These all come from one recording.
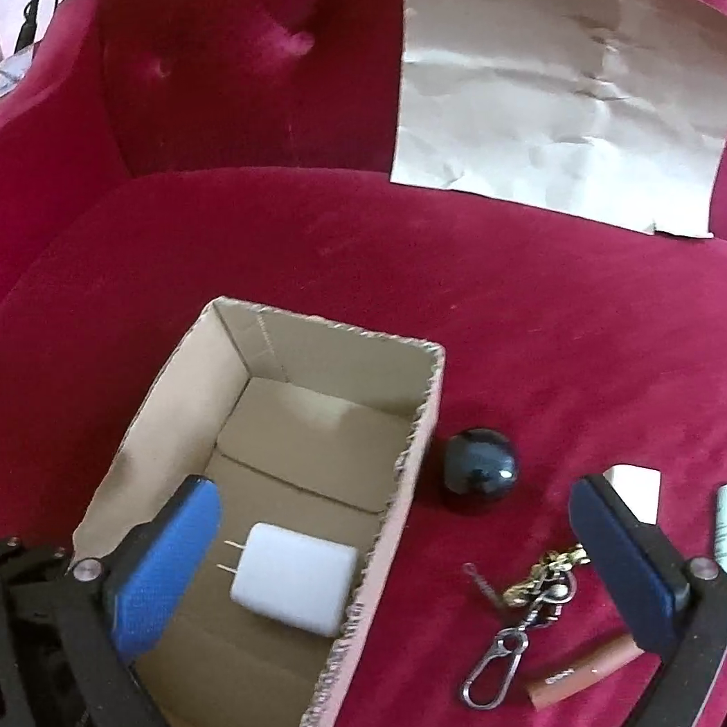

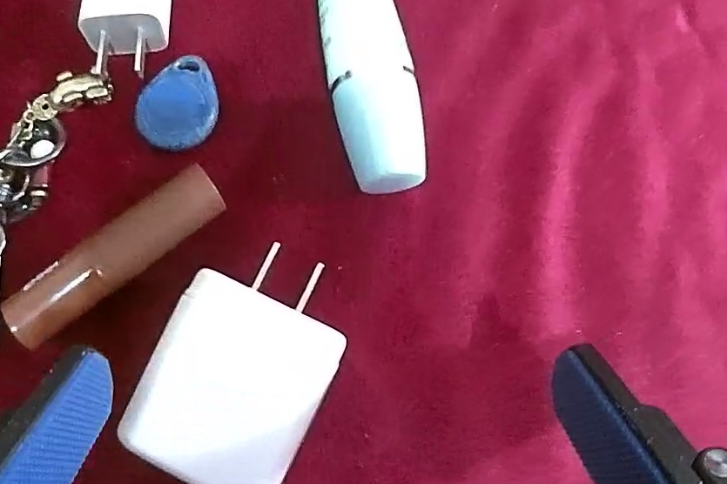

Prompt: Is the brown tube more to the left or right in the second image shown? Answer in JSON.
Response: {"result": "left"}

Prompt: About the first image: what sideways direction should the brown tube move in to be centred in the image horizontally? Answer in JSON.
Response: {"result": "left"}

